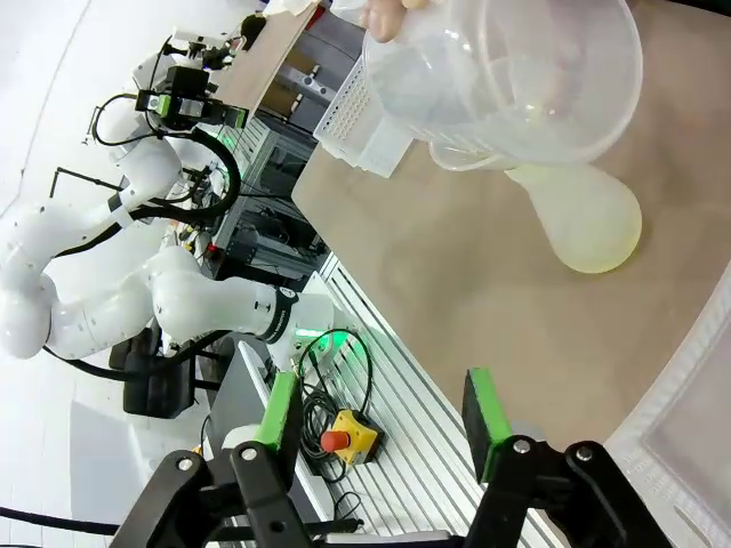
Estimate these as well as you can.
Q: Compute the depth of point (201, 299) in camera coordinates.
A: 70.7 centimeters
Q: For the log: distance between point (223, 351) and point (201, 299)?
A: 226.5 centimeters
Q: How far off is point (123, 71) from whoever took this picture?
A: 285.4 centimeters
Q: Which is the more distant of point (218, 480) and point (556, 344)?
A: point (556, 344)
